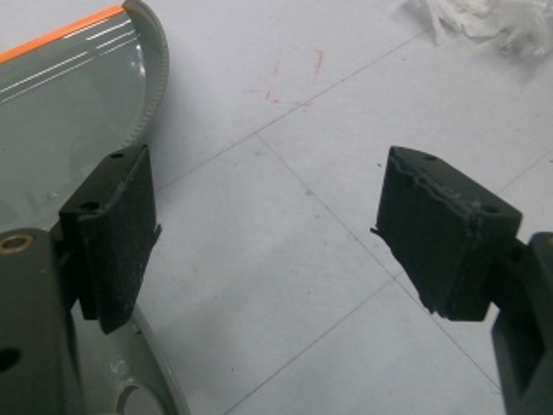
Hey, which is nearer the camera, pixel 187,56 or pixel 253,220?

Pixel 253,220.

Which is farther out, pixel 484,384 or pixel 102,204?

Pixel 484,384.

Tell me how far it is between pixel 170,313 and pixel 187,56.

14.7 centimetres.

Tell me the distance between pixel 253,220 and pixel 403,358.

7.8 centimetres.

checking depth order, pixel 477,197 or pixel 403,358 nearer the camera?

Pixel 477,197.

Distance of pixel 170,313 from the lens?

14.4 centimetres.

